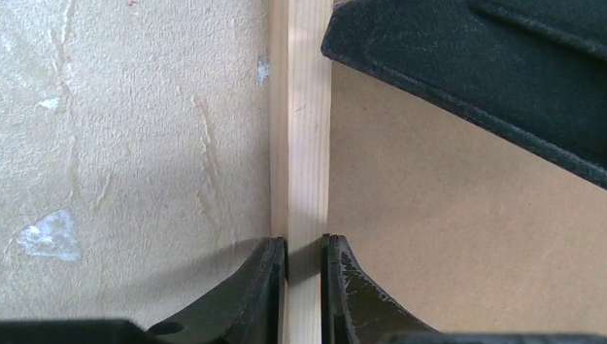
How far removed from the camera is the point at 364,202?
167 mm

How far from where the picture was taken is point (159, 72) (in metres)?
0.132

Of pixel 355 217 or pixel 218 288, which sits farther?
pixel 355 217

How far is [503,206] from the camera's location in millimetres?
193

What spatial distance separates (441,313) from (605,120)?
135 millimetres

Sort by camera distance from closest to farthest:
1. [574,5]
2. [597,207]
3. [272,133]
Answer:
[574,5]
[272,133]
[597,207]

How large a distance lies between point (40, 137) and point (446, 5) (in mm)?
117

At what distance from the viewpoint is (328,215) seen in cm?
16.2

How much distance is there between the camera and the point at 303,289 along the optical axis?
152 mm

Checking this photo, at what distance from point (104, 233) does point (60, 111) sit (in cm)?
4.1

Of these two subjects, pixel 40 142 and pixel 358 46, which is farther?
pixel 40 142

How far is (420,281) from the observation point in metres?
0.187

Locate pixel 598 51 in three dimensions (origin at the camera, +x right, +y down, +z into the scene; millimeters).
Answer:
(62, -25, 83)

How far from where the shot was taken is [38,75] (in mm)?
122

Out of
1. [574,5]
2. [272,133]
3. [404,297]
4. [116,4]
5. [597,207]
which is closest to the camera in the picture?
[574,5]

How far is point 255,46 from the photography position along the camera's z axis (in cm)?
14.0

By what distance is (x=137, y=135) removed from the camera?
0.135 meters

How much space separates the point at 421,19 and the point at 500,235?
14.0cm

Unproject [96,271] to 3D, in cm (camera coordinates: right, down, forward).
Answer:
(-6.8, 3.3, 14.1)

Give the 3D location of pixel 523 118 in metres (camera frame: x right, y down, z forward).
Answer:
(0.051, -0.013, 0.094)

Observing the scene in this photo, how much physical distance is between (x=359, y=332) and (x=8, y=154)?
114 millimetres

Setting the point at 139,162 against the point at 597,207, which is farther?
the point at 597,207
